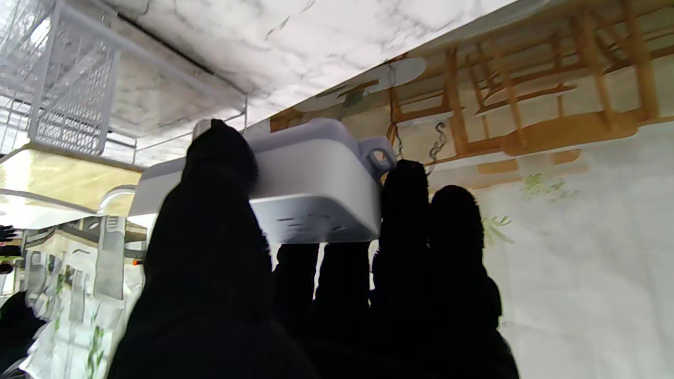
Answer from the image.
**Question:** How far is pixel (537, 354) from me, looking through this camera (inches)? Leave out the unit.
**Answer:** 16.0

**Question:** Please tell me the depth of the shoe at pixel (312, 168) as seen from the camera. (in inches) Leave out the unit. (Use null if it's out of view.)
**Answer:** null

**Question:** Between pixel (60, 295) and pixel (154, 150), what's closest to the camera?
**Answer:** pixel (154, 150)

